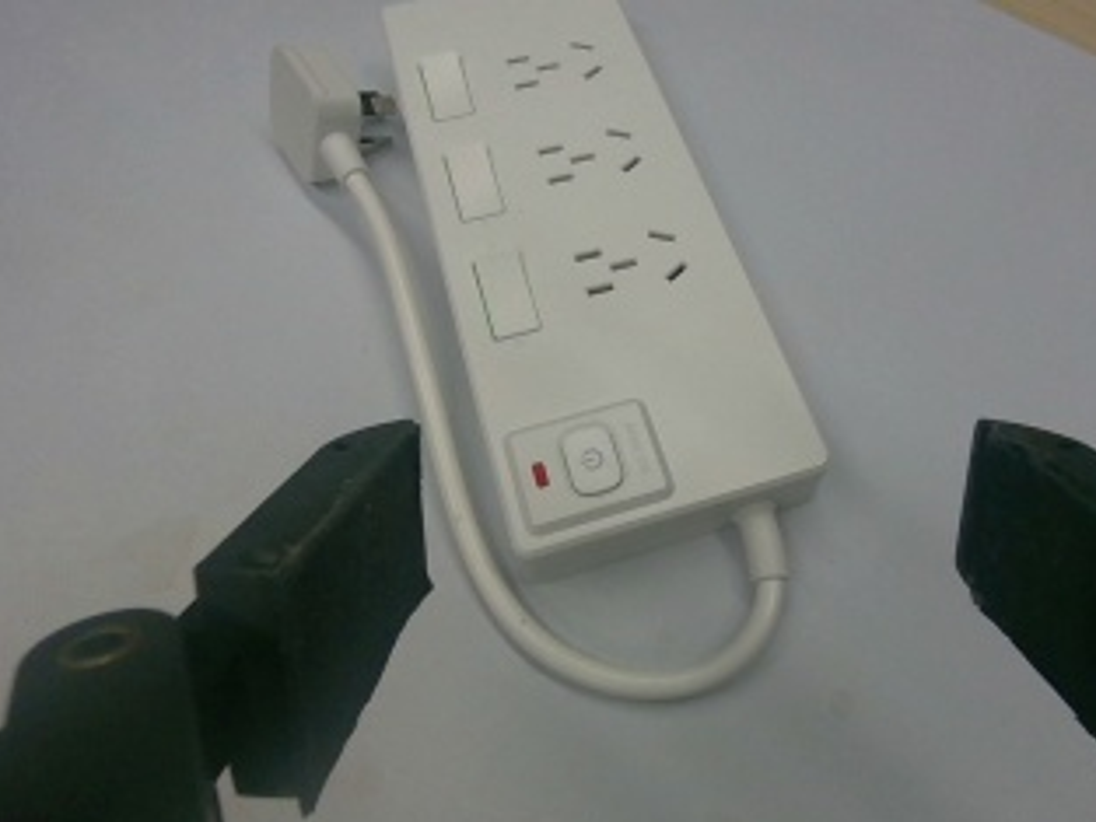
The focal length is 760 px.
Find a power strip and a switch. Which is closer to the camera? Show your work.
Power strip: at (646, 431), depth ≈ 20.0 cm
Switch: at (439, 68), depth ≈ 26.0 cm
Depths: 20.0 < 26.0
Closer: power strip
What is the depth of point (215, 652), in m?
0.069
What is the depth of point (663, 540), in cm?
20.6
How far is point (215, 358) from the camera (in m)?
0.238
